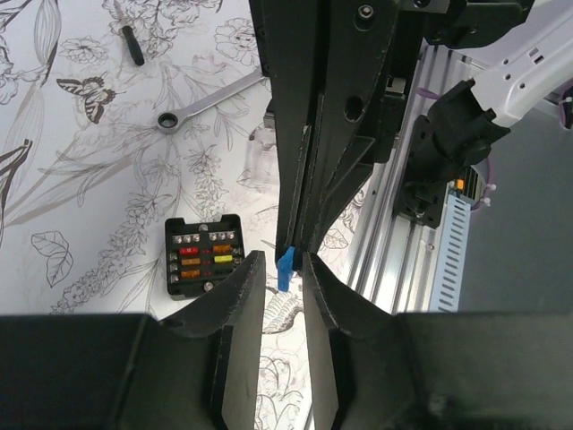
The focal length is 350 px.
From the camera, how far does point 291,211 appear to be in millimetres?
159

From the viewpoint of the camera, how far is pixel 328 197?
0.16 m

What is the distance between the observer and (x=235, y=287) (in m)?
0.10

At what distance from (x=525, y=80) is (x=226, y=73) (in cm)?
39.6

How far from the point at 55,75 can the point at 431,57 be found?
628 millimetres

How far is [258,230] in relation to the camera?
448mm

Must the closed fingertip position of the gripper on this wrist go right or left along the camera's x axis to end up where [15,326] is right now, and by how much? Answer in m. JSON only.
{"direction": "left", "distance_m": 0.020}

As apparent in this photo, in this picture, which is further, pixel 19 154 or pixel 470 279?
pixel 470 279

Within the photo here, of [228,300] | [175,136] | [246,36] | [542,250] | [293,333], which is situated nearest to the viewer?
[228,300]

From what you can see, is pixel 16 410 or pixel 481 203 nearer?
pixel 16 410

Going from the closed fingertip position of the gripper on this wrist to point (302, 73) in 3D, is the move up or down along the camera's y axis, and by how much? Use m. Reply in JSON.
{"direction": "up", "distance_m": 0.076}

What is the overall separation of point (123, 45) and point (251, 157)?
10.50 inches

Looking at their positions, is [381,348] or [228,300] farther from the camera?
[228,300]

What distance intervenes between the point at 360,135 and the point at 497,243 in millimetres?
441

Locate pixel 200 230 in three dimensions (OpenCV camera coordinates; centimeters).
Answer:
(-10.1, 1.7, 41.0)

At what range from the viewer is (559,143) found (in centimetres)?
63.5

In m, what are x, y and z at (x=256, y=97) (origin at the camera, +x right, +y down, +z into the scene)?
(-0.047, -0.183, 0.537)

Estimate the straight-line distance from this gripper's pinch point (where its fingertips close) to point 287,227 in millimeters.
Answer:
17

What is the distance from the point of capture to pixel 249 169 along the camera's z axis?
481 mm

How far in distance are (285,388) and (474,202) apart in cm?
38.9

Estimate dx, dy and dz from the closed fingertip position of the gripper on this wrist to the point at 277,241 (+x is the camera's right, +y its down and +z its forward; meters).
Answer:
(0.002, -0.006, 0.013)

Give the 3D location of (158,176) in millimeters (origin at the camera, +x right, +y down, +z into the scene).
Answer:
(-165, -50, 450)

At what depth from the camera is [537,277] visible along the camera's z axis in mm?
507

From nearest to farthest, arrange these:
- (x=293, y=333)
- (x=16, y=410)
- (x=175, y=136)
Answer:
(x=16, y=410), (x=293, y=333), (x=175, y=136)

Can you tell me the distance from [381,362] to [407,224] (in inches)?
18.89

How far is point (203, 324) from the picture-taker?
7.3 centimetres

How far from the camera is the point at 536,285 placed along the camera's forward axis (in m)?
0.50
